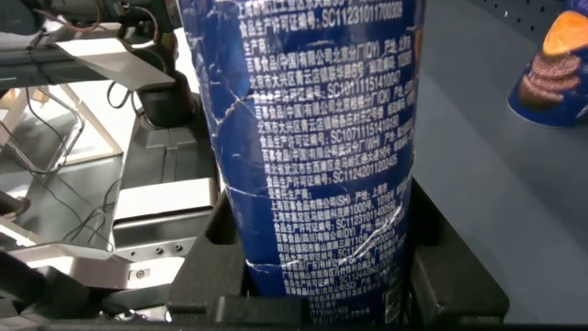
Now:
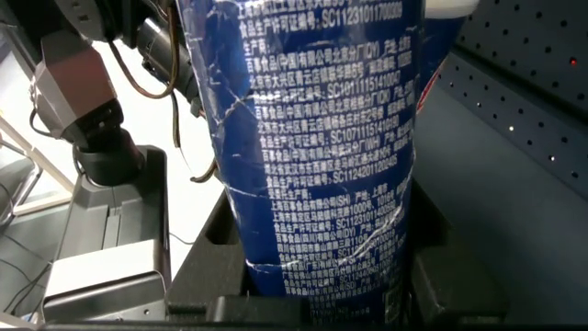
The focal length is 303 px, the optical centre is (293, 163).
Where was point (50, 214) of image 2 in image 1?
[93, 167]
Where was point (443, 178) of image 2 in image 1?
[538, 131]
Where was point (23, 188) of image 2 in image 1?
[67, 141]
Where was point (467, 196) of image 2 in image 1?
[565, 148]
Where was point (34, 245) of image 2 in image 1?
[80, 193]
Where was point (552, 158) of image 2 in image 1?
out of view
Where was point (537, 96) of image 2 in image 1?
out of view
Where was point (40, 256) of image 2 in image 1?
[88, 201]
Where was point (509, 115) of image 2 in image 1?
out of view
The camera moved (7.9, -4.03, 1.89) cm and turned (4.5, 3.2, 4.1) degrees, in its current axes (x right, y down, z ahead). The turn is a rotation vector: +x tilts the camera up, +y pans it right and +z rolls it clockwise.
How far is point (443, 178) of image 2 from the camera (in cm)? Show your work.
In image 1: (538, 131)
Lens distortion: small
Corrected for the turn = (538, 131) rotated by (-4.5, -3.2, -4.1) degrees = (508, 140)
Disparity in x = 508 − 443 = 65 px
Pixels from centre = 508 − 293 = 215 px
Depth = (focal length × move right − pixels from centre × move ahead) ÷ disparity = (303 × 7.9 − 215 × 1.89) ÷ 65 = (2393.7 − 406.35) ÷ 65 = 1987.35 ÷ 65 = 30.6 cm
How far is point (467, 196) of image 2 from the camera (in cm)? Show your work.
In image 1: (565, 148)
Lens distortion: small
Corrected for the turn = (565, 148) rotated by (-4.5, -3.2, -4.1) degrees = (534, 154)
Disparity in x = 534 − 467 = 67 px
Pixels from centre = 534 − 293 = 241 px
Depth = (focal length × move right − pixels from centre × move ahead) ÷ disparity = (303 × 7.9 − 241 × 1.89) ÷ 67 = (2393.7 − 455.49) ÷ 67 = 1938.21 ÷ 67 = 28.9 cm
